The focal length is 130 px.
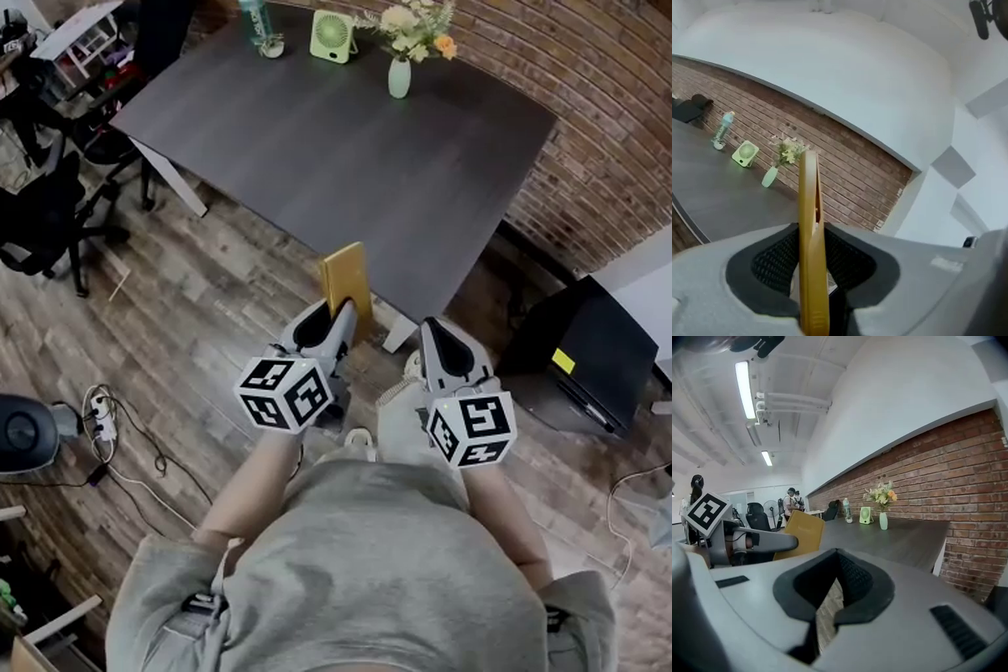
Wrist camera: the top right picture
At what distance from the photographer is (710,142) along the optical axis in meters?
0.582

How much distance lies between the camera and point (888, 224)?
1.002 m

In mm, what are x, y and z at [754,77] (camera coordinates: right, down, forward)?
(-792, -892, 873)

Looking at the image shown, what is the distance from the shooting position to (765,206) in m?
0.455

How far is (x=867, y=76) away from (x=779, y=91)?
839 mm

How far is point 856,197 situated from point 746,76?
5.329ft

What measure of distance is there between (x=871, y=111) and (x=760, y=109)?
1.013m

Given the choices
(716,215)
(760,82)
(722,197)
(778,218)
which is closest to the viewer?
(716,215)

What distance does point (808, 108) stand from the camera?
3.395 feet

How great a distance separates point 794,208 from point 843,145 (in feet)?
2.073

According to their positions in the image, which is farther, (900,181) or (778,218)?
(900,181)

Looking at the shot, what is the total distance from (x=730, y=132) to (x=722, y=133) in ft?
1.143

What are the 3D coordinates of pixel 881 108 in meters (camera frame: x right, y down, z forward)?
(0.353, -0.476, 0.971)

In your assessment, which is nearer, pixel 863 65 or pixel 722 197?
pixel 722 197

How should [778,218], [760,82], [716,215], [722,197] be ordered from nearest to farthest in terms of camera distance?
[716,215] → [722,197] → [778,218] → [760,82]

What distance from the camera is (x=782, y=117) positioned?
1.000 m

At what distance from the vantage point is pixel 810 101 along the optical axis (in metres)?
0.909

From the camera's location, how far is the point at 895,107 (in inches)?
38.89

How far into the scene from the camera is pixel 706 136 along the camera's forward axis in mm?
620

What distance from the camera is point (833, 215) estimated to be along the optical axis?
1001 millimetres

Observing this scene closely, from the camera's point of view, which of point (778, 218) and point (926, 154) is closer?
point (778, 218)

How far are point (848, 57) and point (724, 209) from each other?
4.764 ft

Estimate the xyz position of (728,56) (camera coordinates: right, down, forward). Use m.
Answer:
(-1.262, -1.361, 0.813)
